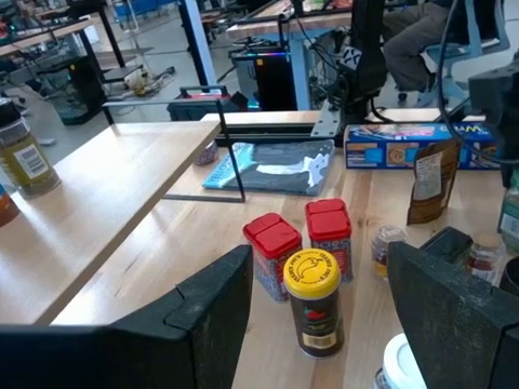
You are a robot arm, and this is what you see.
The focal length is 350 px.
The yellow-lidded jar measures 4 cm across.
